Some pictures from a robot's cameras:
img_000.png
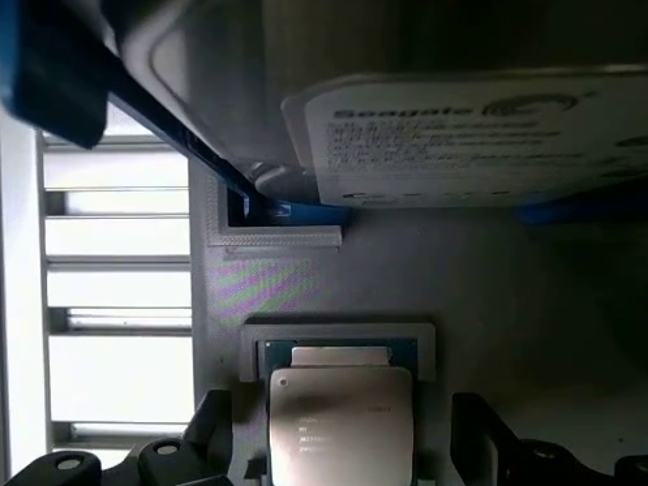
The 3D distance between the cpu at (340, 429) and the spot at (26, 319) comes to 11.2 cm.
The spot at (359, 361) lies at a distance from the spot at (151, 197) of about 8.6 cm.
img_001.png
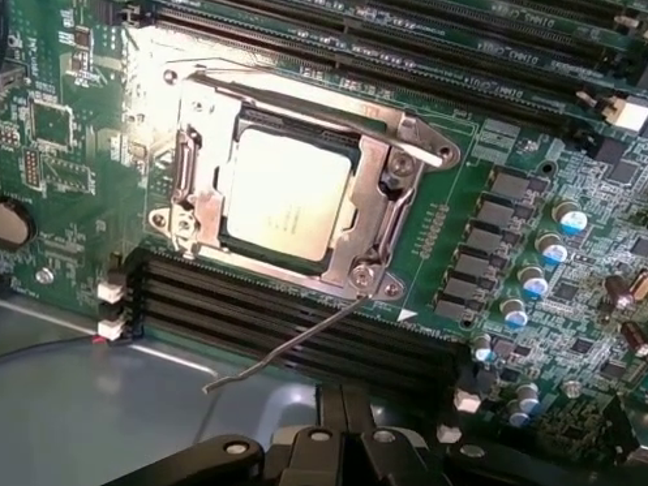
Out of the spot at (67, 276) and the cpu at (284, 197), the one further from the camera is the spot at (67, 276).
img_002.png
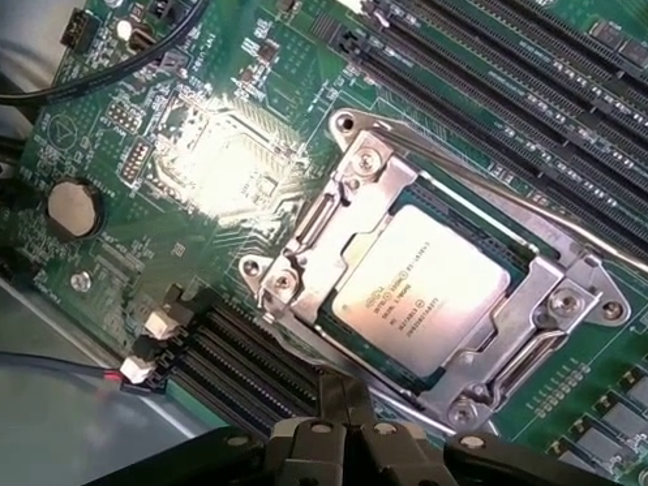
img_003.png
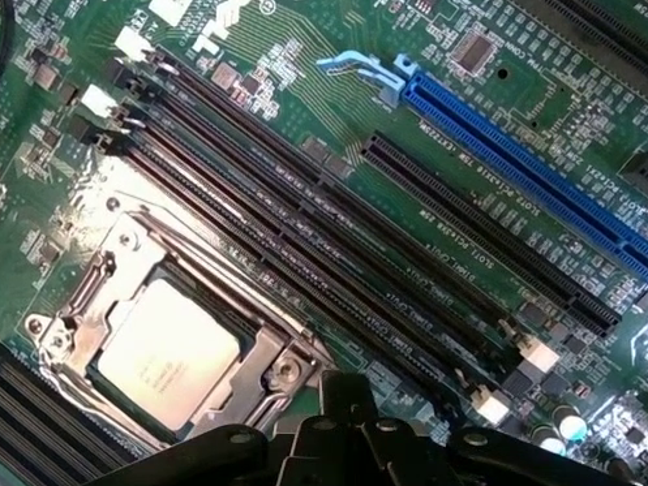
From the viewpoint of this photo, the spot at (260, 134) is 16.2 cm away.
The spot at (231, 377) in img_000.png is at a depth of 16.1 cm.
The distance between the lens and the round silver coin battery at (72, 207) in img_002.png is 17.9 cm.
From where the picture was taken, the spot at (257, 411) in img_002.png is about 17.9 cm away.
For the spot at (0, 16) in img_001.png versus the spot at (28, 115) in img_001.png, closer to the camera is the spot at (0, 16) in img_001.png.
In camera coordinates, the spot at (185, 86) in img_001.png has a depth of 16.9 cm.
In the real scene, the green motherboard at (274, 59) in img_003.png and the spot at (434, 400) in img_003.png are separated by 11.8 cm, point to point.
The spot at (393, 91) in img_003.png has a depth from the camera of 14.8 cm.
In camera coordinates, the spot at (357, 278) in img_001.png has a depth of 19.2 cm.
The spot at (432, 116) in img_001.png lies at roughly 16.5 cm from the camera.
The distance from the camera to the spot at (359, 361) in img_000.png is 15.0 cm.
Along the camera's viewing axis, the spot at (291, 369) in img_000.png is 14.9 cm out.
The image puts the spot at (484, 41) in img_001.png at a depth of 15.1 cm.
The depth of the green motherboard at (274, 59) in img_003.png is 16.2 cm.
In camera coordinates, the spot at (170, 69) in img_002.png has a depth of 16.7 cm.
